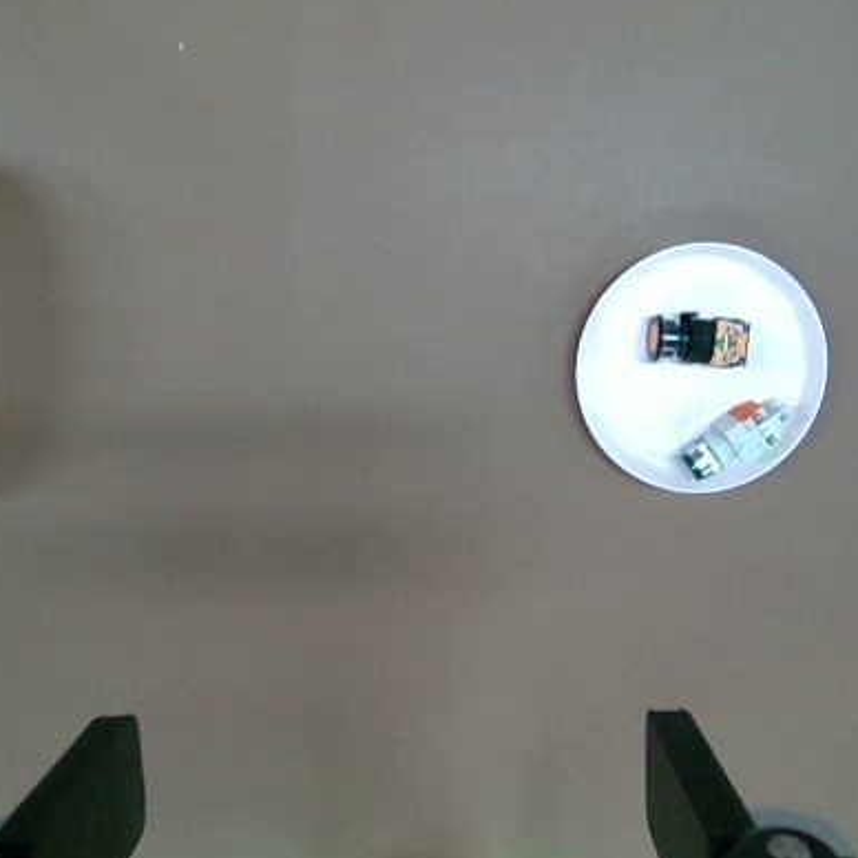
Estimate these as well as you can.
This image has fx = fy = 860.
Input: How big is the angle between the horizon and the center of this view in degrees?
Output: 80
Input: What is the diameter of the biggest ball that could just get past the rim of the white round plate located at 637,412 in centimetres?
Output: 17.3
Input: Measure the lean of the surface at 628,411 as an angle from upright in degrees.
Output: 87
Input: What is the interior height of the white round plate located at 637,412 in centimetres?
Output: 1.2
